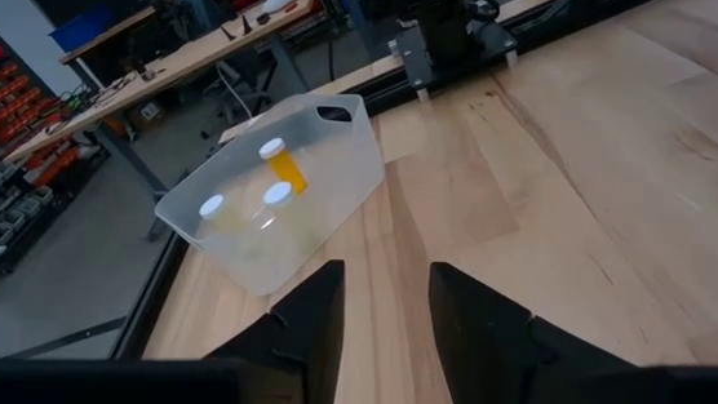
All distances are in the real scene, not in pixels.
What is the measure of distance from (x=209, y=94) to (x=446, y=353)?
3.866 meters

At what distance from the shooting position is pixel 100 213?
3.241 m

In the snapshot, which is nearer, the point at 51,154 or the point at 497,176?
the point at 497,176

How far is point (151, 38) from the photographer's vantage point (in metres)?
2.809

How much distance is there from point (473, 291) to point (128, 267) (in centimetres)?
269.2

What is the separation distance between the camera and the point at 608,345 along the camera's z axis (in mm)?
214

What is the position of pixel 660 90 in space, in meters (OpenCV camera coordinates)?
(0.247, -0.091, 0.342)

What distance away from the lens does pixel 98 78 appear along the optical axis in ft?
12.505

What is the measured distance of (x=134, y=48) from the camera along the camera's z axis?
2.725 m

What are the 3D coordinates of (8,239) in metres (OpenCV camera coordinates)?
(-2.729, 0.292, 3.197)

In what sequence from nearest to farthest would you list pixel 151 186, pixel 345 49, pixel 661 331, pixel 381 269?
pixel 661 331 < pixel 381 269 < pixel 151 186 < pixel 345 49

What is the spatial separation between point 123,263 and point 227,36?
1.467 metres

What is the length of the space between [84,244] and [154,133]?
1545 millimetres

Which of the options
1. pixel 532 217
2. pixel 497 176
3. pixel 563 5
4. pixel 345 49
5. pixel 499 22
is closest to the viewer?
pixel 532 217

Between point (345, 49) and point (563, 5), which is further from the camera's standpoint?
point (345, 49)

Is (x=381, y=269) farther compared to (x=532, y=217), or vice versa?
(x=381, y=269)

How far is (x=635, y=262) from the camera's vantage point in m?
0.241

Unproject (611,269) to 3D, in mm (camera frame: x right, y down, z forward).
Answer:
(149, 40, 245)

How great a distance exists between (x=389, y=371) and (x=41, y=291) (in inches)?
125.53

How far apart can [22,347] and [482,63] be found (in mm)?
2783

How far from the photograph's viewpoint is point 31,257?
125.07 inches

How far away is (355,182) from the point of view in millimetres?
386

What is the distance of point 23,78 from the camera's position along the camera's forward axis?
3959 mm
